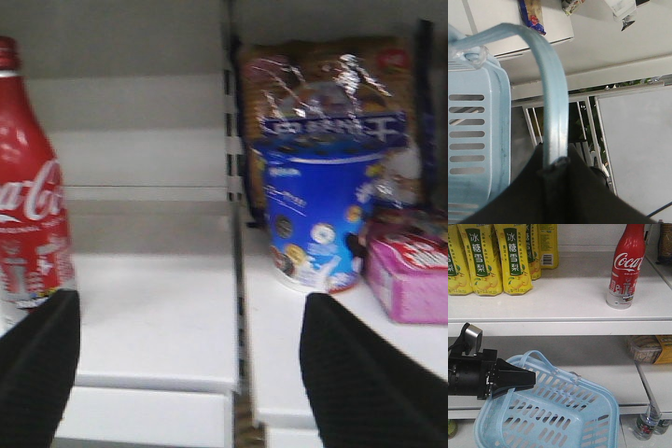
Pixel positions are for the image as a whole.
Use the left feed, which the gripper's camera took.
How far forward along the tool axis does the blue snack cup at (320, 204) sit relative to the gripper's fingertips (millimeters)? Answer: I'd say 203 mm.
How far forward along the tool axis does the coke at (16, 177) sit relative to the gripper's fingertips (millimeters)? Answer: I'd say 156 mm.
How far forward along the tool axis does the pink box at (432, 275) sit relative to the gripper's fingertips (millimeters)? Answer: I'd say 161 mm.
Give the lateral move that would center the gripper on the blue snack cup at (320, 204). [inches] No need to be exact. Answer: It's 4 in to the right.
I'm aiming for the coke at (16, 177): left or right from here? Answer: Should be left.
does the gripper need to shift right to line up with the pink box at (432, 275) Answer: yes
